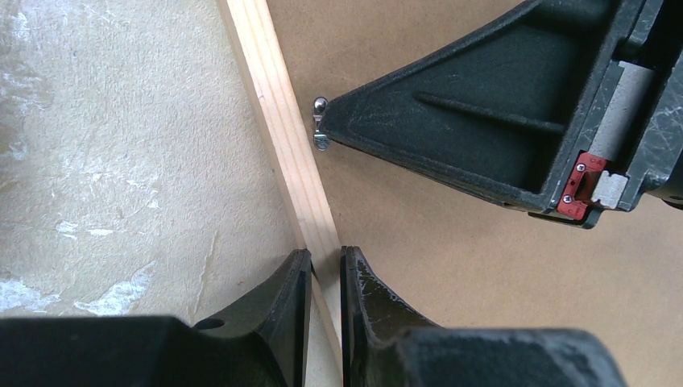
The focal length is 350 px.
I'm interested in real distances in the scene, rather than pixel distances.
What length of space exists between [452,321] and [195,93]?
0.174 metres

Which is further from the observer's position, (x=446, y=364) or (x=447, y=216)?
(x=447, y=216)

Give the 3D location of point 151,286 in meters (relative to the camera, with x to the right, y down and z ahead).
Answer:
(-0.080, 0.037, 0.140)

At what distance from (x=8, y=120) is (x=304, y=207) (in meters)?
0.108

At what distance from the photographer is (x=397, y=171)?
0.173 meters

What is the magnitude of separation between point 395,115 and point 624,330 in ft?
0.907

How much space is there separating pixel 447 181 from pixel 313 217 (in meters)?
0.058

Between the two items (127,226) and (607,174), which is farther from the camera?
(127,226)

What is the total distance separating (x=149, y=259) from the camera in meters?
0.139

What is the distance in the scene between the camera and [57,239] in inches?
5.00

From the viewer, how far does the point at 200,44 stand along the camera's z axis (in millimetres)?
140

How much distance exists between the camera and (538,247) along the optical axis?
0.217 metres

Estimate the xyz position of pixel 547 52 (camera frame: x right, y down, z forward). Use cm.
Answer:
(6.4, -4.6, 10.9)

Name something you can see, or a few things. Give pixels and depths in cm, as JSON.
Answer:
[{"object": "light-wood edging", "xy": [278, 121], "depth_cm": 13.7}]

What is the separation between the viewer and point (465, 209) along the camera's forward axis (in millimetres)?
191

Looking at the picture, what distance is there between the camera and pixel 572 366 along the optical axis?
0.098 ft

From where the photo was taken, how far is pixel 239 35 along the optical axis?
0.424ft

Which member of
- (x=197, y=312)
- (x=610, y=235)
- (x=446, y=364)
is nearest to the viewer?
(x=446, y=364)
